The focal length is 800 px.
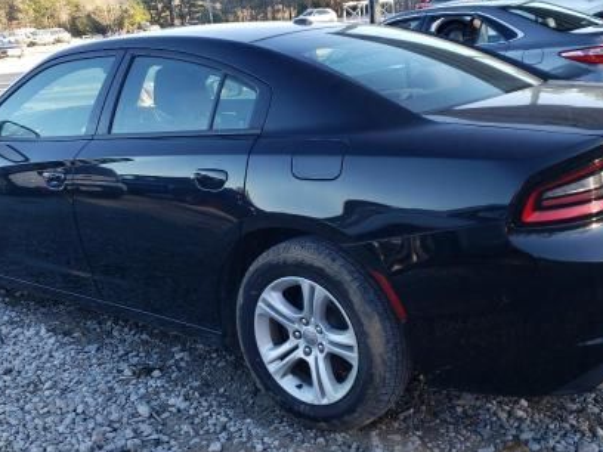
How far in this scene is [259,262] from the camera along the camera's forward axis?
308 cm

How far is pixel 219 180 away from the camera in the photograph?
3.16 metres

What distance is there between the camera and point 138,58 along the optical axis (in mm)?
3690

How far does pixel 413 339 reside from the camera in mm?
2773

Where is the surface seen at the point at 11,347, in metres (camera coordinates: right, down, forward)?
(-1.50, 0.63, 4.11)

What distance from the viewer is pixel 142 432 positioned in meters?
3.21

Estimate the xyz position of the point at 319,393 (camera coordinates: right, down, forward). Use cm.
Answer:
(7, 64, 303)

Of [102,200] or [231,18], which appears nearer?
[102,200]

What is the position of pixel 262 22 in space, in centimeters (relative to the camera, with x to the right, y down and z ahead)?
(-20, -102, 399)

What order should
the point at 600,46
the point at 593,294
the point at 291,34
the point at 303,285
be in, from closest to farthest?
the point at 593,294
the point at 303,285
the point at 291,34
the point at 600,46

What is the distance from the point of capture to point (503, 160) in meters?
2.54

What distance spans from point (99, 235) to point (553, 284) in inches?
82.3

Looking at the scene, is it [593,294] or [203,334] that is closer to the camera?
[593,294]

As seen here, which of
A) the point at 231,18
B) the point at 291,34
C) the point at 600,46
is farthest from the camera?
the point at 231,18

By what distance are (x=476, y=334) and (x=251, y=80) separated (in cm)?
136

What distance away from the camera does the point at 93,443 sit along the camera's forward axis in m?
3.16

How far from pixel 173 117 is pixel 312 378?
129cm

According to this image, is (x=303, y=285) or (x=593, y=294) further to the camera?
(x=303, y=285)

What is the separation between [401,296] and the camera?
273cm

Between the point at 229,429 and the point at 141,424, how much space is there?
1.26ft

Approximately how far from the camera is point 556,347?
257 cm

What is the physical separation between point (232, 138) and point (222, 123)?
13 cm

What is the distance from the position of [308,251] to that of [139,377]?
4.04 feet
